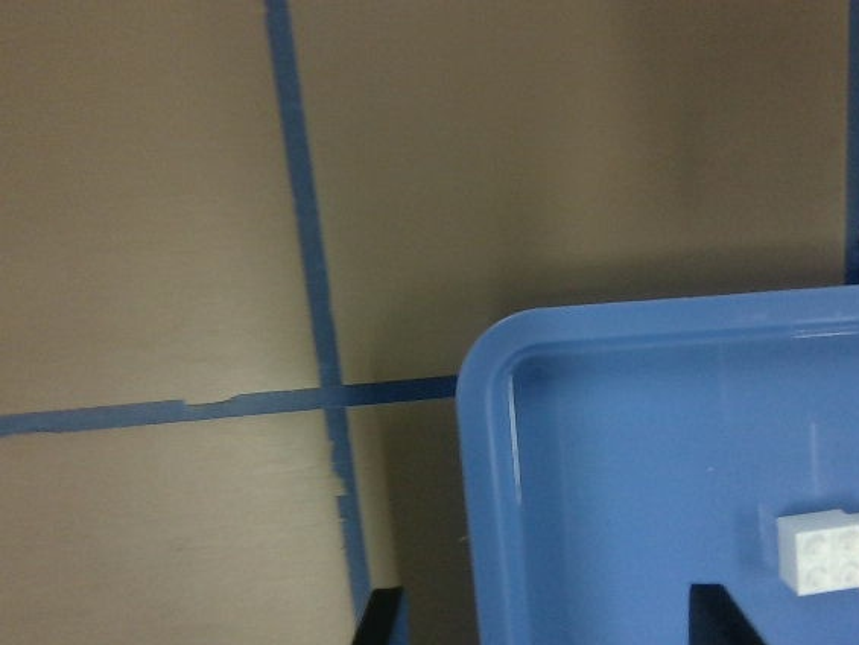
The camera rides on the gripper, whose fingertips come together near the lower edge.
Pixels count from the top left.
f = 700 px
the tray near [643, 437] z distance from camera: 329mm
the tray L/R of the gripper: right
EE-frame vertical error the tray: 6mm up
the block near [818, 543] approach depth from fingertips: 161mm
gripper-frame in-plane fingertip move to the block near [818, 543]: 137mm right; 42mm down
